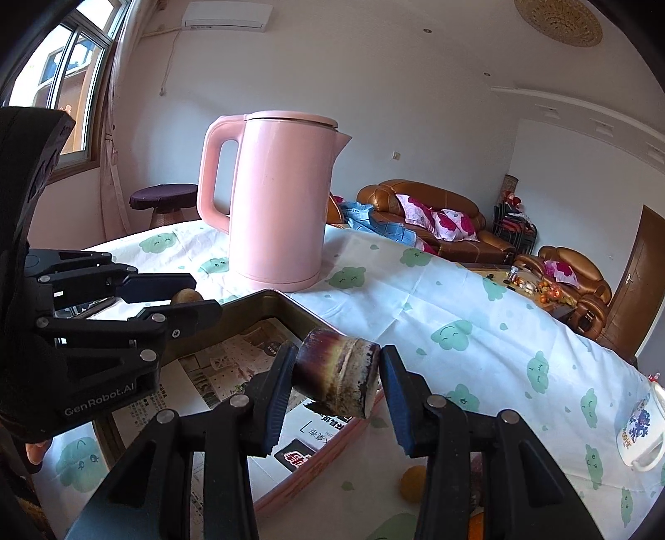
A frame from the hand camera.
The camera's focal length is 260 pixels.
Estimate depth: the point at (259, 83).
1.7 meters
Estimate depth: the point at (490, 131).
2.9 meters
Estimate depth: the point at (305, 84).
1.8 meters
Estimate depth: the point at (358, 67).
1.9 meters
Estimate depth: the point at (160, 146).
1.6 meters
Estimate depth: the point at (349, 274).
0.4 meters
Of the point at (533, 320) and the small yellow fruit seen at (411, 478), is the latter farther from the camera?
no
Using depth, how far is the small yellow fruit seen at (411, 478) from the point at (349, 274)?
0.3 meters
